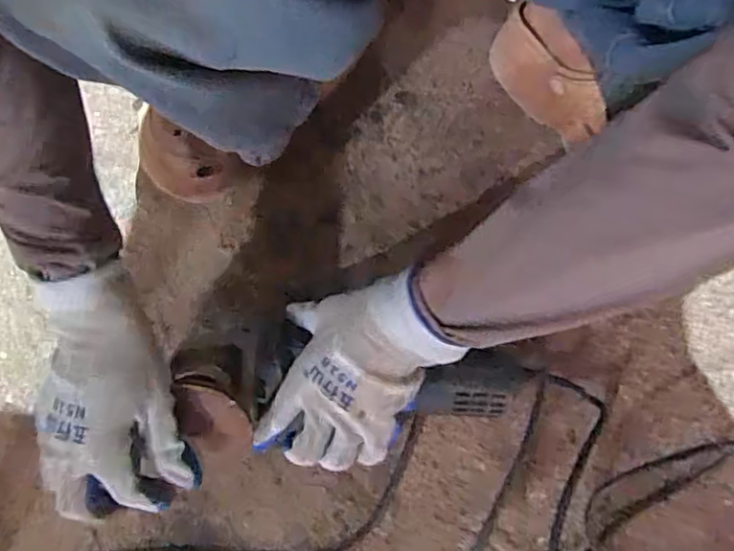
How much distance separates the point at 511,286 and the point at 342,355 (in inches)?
5.41

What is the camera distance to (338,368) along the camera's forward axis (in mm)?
424

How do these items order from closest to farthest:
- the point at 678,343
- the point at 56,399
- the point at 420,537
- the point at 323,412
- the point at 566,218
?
the point at 566,218 < the point at 56,399 < the point at 323,412 < the point at 420,537 < the point at 678,343

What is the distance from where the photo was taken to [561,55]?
0.533 metres

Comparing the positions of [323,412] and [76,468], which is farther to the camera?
[323,412]

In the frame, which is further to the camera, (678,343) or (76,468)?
(678,343)

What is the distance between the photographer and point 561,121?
565 mm

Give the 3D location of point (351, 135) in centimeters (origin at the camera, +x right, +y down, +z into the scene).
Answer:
(-1.8, -13.9, 59.5)

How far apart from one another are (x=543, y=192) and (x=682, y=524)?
0.348m

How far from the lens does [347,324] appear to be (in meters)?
0.413

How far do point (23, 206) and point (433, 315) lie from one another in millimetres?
244

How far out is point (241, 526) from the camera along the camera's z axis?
499 mm

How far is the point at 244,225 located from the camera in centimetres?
56.1

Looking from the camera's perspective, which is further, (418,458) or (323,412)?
(418,458)

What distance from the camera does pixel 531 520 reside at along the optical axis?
1.703 feet

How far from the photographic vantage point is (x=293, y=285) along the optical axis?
21.68 inches

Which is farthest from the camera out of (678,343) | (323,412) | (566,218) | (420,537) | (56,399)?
(678,343)

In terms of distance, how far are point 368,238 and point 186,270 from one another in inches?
6.70

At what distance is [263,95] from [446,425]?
30.6 centimetres

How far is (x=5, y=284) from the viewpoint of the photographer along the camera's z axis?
1.749 ft

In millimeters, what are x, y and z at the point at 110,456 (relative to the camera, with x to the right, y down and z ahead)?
(-155, 108, 360)

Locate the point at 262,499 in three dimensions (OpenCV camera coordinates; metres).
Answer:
(-0.087, 0.179, 0.503)
